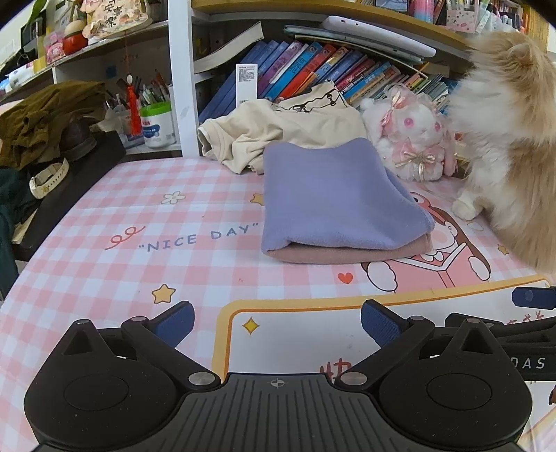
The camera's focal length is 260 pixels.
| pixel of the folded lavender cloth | <334, 198> |
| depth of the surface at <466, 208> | 349 mm |
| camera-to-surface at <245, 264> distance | 275 mm |
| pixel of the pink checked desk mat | <139, 223> |
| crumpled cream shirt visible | yes |
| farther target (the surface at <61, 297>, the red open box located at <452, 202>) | no red open box visible |
